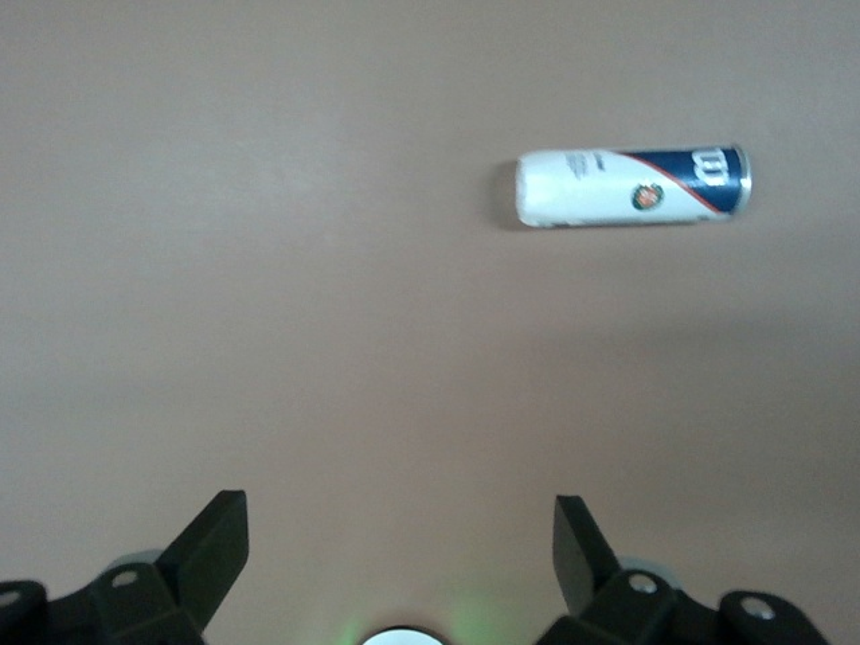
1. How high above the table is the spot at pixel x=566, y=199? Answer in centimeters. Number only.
6.9
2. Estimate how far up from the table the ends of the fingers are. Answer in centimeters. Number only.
44.5
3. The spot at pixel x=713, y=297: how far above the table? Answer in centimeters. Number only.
0.0
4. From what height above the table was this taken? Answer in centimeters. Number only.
59.1
